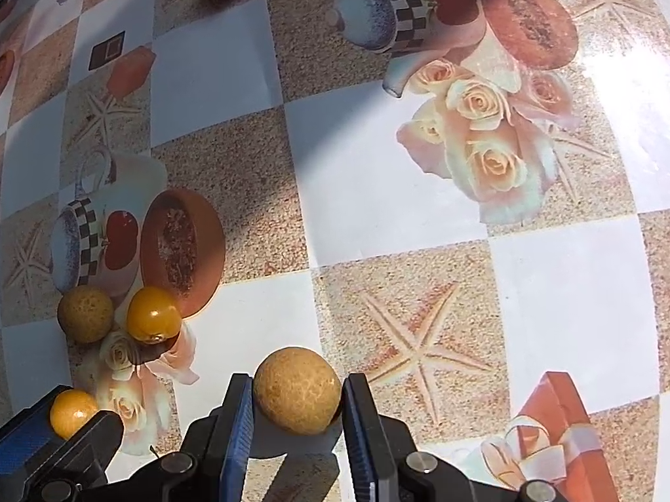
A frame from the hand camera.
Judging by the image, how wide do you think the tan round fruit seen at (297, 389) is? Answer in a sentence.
Measured across, the tan round fruit seen at (297, 389) comes to 1.0 in.
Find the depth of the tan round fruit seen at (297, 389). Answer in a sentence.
The tan round fruit seen at (297, 389) is at a depth of 4.3 in.
